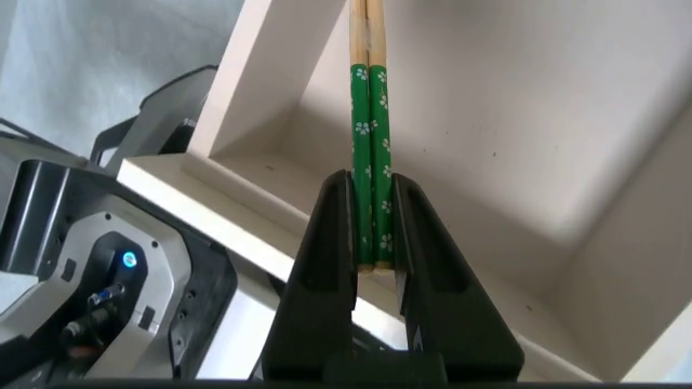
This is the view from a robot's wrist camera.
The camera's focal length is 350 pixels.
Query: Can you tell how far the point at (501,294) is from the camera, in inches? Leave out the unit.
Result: 12.8
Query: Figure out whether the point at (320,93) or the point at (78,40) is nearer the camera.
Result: point at (320,93)
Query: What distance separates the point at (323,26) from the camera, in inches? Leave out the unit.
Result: 13.3
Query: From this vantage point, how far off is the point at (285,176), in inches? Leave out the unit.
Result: 13.1
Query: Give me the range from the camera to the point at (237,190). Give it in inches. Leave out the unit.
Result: 10.8
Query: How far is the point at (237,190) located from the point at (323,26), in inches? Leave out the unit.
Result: 7.1
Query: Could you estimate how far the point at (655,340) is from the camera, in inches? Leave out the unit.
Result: 8.6
